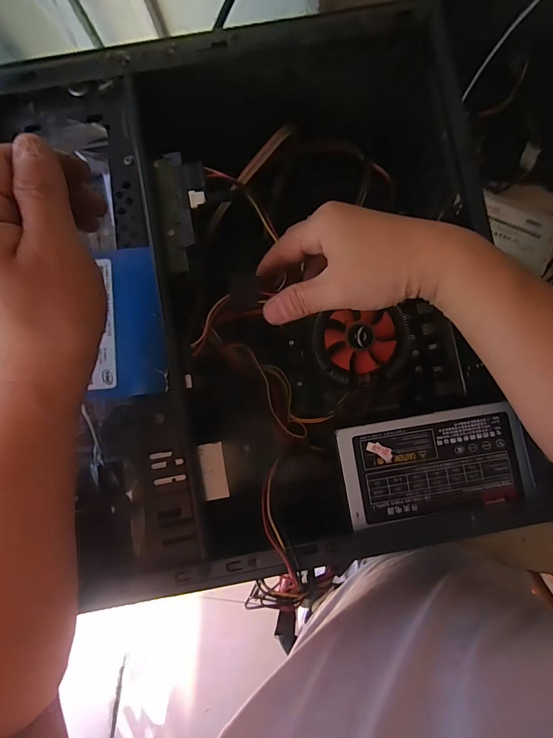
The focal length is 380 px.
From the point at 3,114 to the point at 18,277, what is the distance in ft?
0.721

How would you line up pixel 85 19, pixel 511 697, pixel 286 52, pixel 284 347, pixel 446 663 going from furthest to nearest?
pixel 85 19 → pixel 284 347 → pixel 286 52 → pixel 446 663 → pixel 511 697

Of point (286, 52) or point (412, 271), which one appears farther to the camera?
point (286, 52)

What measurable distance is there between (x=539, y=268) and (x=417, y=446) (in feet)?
1.189

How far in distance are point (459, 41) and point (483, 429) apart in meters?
0.488

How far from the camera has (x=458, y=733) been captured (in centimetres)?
17.1

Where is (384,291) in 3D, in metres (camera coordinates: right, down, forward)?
(0.071, -0.047, 0.238)

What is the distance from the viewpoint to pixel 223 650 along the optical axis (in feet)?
4.139

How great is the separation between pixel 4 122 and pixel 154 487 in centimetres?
30.0

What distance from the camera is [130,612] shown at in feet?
4.532

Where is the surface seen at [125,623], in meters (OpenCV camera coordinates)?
(-0.535, 0.943, 1.361)

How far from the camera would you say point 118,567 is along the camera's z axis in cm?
26.6

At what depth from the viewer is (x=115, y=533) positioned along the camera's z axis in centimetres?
27.4

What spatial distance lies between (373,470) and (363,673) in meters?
0.136

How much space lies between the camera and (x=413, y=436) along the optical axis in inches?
10.38

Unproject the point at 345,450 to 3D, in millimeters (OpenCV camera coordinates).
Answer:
(53, 63, 268)

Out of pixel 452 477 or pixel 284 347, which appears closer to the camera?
pixel 452 477

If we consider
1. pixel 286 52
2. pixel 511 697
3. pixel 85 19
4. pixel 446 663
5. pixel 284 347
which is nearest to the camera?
pixel 511 697

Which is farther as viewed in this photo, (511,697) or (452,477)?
(452,477)

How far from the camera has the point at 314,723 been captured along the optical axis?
0.210 metres

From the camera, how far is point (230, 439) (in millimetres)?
305

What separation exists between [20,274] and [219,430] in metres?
0.158

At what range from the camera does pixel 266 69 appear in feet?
1.100
